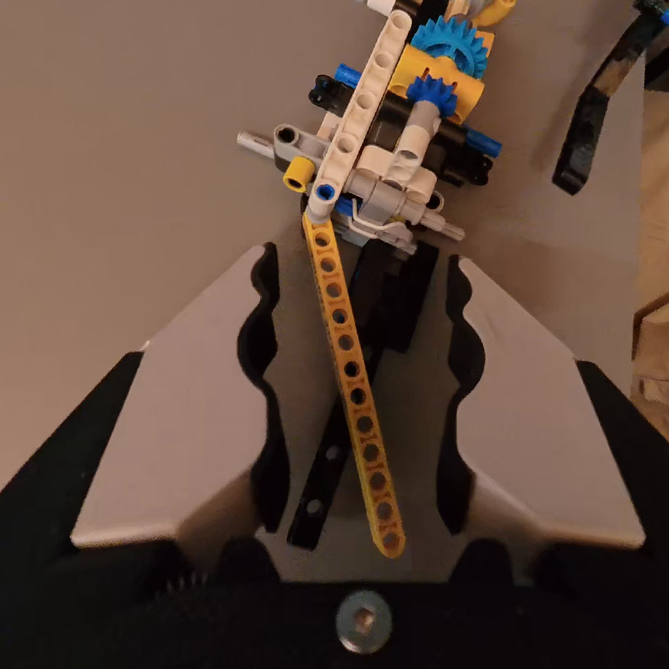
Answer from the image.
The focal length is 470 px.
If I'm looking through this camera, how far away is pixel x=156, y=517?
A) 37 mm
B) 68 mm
B

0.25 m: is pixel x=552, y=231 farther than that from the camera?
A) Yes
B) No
B

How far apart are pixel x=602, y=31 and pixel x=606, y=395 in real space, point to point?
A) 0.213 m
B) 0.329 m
A

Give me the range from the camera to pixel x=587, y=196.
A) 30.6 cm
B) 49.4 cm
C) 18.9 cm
C

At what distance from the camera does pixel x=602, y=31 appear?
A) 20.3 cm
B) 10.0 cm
A

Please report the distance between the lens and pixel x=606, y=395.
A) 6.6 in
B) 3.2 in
B

